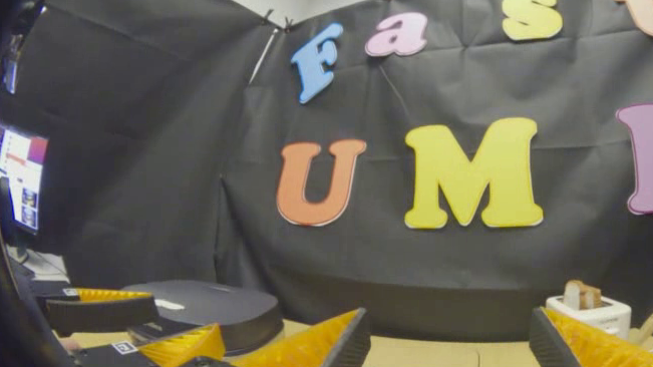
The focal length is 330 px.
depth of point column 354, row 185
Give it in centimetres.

About 97.1 cm

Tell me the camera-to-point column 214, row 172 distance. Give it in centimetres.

About 127.2 cm

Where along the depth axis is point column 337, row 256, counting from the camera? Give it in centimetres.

About 93.7 cm

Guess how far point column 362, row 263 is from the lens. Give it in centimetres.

About 88.6 cm

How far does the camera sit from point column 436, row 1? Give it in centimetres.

About 103.1 cm

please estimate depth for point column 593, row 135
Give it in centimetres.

About 58.8 cm

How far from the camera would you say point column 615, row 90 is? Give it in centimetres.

About 57.5 cm

